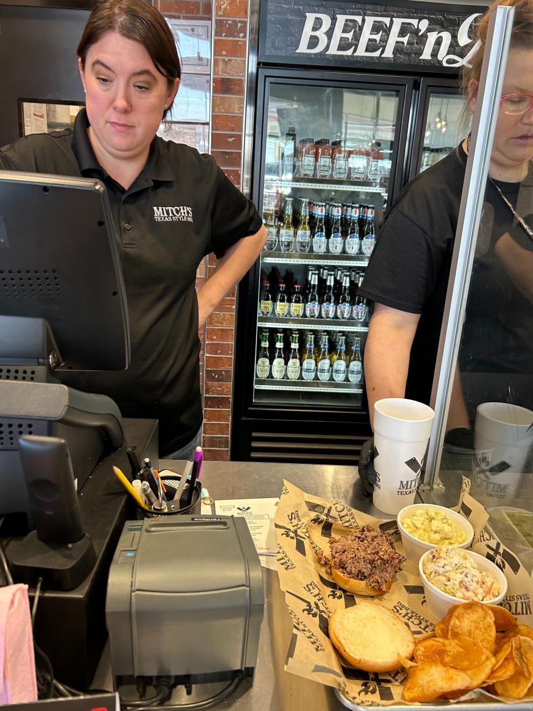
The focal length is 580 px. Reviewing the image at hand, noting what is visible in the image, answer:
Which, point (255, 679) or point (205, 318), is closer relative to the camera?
point (255, 679)

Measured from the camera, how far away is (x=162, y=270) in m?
1.62

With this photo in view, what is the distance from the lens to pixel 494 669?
0.74 m

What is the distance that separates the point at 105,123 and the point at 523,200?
1.02 metres

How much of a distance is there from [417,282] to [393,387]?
0.28 metres

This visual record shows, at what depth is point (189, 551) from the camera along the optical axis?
0.74 metres

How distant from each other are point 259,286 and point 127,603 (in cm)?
239

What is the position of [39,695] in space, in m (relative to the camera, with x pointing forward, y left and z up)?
(0.70, 0.27, -0.41)

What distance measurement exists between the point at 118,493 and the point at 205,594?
306mm

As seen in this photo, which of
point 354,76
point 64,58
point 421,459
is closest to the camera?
point 421,459

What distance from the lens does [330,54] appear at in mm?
2533

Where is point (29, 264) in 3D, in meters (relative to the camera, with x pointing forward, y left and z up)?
(0.78, 0.32, 0.12)

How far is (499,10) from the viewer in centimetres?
101

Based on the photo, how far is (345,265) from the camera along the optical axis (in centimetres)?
305

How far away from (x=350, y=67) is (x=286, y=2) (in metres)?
0.38

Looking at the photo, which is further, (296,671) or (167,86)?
(167,86)

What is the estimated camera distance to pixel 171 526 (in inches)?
31.7

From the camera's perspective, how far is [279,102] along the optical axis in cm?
291

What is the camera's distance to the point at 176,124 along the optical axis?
296cm

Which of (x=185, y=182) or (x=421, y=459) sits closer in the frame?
(x=421, y=459)

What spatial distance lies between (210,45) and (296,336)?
1.51 metres

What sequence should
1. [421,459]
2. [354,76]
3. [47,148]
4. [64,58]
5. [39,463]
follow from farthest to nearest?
[64,58], [354,76], [47,148], [421,459], [39,463]

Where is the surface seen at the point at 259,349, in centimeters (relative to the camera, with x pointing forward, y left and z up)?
(312, 4, 3)
